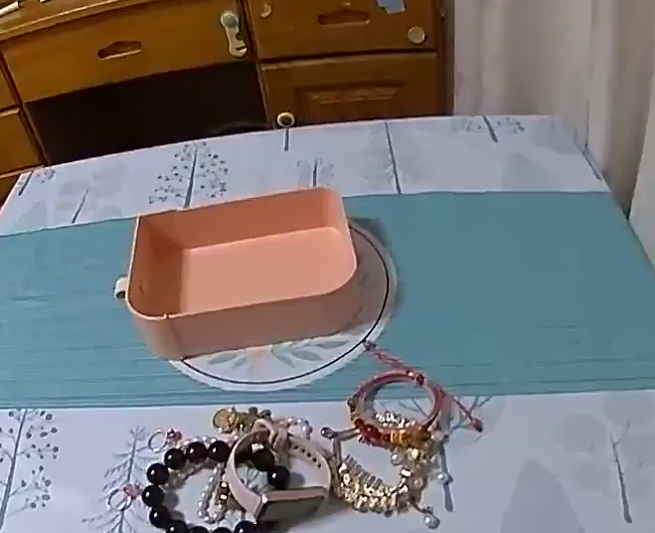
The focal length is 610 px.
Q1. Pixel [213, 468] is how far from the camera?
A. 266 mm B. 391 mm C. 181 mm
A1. B

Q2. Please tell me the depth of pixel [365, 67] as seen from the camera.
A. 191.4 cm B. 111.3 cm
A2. B

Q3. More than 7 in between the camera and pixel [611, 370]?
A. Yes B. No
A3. A

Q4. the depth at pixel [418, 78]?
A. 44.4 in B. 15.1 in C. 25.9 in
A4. A

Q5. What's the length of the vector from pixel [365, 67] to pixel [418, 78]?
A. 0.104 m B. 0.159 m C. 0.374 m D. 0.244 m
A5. A

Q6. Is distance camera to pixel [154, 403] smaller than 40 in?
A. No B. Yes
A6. B

